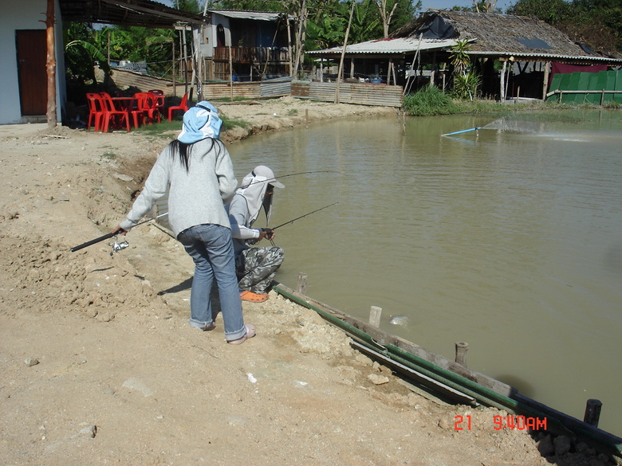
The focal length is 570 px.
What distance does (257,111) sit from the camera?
79.8 feet

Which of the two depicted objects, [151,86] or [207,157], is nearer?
[207,157]

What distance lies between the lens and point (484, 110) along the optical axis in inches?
1062

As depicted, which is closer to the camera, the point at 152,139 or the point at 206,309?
the point at 206,309

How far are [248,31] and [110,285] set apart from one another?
3358 centimetres

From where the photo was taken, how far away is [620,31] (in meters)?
39.5

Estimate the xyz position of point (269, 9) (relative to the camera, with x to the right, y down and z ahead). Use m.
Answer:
(-3.51, -18.73, 48.16)

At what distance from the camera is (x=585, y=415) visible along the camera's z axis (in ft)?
11.9

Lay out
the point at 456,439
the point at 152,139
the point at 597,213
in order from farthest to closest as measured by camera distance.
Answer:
1. the point at 152,139
2. the point at 597,213
3. the point at 456,439

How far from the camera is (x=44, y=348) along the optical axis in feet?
13.1

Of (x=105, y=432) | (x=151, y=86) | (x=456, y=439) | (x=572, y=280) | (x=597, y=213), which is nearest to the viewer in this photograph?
(x=105, y=432)

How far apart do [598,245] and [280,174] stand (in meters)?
6.84

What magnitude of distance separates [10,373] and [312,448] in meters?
1.96

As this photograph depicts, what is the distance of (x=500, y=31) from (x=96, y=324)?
1253 inches

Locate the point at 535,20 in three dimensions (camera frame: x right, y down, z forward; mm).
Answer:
(13641, -12938, 34875)

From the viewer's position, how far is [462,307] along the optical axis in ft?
20.7

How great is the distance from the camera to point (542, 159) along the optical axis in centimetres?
1461

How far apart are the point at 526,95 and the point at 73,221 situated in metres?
31.5

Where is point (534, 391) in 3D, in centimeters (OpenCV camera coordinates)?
(190, 135, 489)

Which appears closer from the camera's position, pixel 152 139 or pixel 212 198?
pixel 212 198

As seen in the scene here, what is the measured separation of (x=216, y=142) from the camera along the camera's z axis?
422cm

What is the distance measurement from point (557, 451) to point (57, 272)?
428cm

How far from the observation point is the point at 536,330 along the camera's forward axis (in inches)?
228
